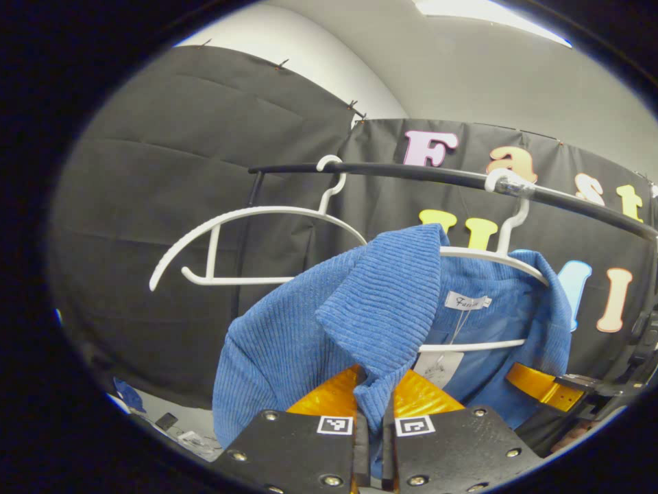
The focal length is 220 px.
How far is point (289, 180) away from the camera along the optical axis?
105.2cm

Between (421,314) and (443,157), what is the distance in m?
1.069

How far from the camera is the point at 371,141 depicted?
1105mm

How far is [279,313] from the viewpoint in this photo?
0.152m

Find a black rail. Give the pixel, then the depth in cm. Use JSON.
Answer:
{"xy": [409, 173], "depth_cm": 23.0}

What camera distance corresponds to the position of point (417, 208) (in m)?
0.937

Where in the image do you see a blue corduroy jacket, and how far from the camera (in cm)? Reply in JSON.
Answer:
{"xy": [313, 328], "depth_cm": 15.2}

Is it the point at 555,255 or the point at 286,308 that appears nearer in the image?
the point at 286,308

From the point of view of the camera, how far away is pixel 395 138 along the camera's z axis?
1.040 meters

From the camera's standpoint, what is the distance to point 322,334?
0.151m

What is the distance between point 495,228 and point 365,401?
95.4 cm

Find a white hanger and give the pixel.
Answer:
[491, 257]

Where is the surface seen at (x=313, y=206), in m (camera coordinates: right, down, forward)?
(-0.088, -0.250, 1.171)

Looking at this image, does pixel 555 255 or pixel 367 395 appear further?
pixel 555 255

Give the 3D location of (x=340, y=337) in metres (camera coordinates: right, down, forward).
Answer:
(0.005, 0.057, 0.112)

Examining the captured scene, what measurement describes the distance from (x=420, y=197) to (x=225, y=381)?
1027 millimetres

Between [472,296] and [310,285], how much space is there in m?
0.161

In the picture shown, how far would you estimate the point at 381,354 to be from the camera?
101 mm

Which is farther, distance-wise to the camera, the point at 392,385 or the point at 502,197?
the point at 502,197

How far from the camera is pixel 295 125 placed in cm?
98.8
